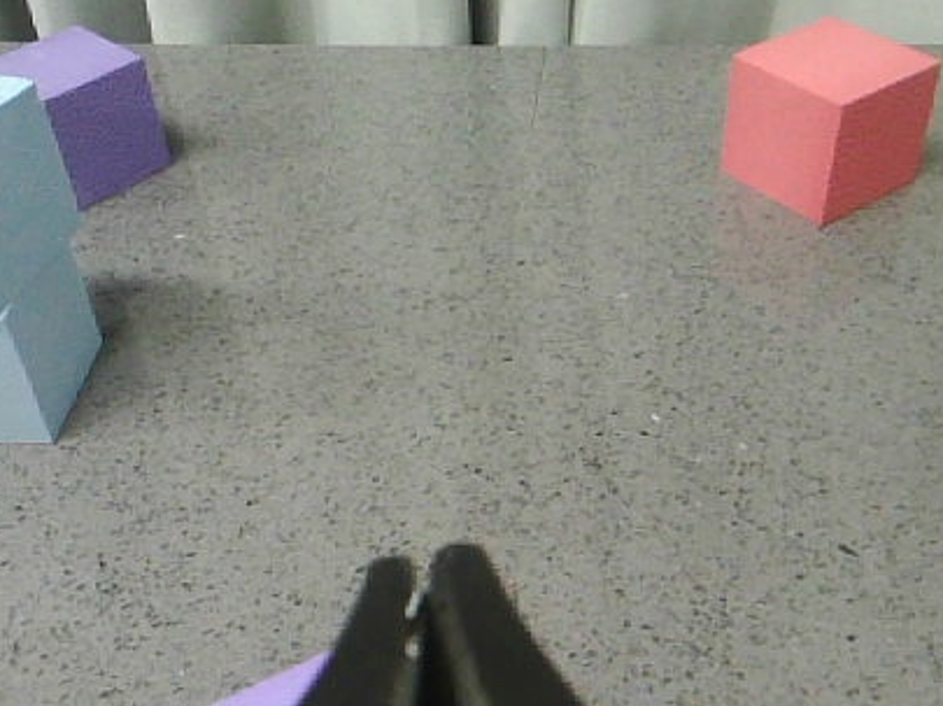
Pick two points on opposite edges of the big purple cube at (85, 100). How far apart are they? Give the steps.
Physical size ~ 8.1 cm
Endpoints: (39, 39), (143, 177)
Apparent size = sqrt((143 - 39)**2 + (177 - 39)**2) = 173 px
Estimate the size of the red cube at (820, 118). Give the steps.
Physical size ~ 8.9 cm
Endpoints: (730, 84), (921, 156)
Apparent size = sqrt((921 - 730)**2 + (156 - 84)**2) = 204 px
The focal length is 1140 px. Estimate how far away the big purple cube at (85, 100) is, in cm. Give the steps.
Distance = focal length * physical size / apparent size = 1140 * 8.1 / 173 = 53.4 cm
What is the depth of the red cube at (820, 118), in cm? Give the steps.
Distance = focal length * physical size / apparent size = 1140 * 8.9 / 204 = 49.7 cm
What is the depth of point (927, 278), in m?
0.467
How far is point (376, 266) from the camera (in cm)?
50.2
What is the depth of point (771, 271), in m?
0.479
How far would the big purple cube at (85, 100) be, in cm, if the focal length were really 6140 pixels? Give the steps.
Distance = focal length * physical size / apparent size = 6140 * 8.1 / 173 = 287.5 cm
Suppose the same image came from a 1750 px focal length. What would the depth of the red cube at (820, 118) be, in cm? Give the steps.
Distance = focal length * physical size / apparent size = 1750 * 8.9 / 204 = 76.3 cm
